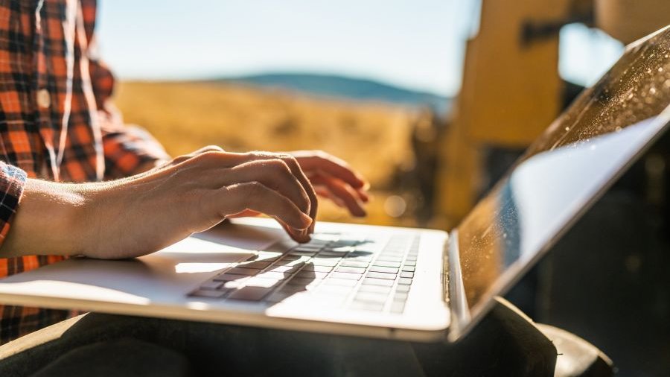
**Question:** Report the point-to-point distance between the keyboard key at 250,293 and the laptop keyboard at 325,273.
**Answer:** 9.5 centimetres

**Question:** From the camera, how far is the keyboard key at 250,293?
**Answer:** 63.6 centimetres

**Question:** How much distance separates the camera from the laptop keyboard at 325,273?
**Answer:** 71.1 centimetres

